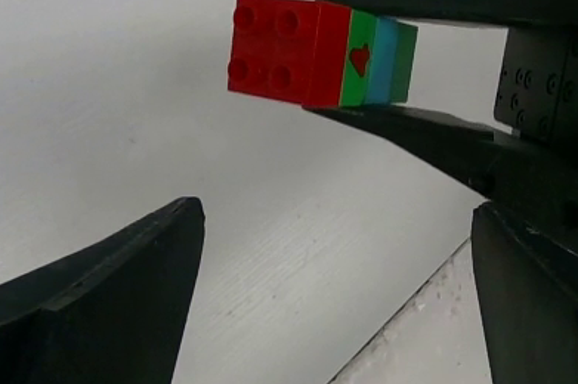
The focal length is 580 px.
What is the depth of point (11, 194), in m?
0.288
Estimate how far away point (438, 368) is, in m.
0.562
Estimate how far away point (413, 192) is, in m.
0.490
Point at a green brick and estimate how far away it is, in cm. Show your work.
Pixel: (362, 22)
Edges: (351, 105), (365, 13)
Span in the image = √((365 − 351)² + (105 − 13)²) = 93 px
Actual span ≈ 3.1 cm
Depth = focal length × actual span / span in the image = 580 × 3.1 / 93 = 19.3 cm
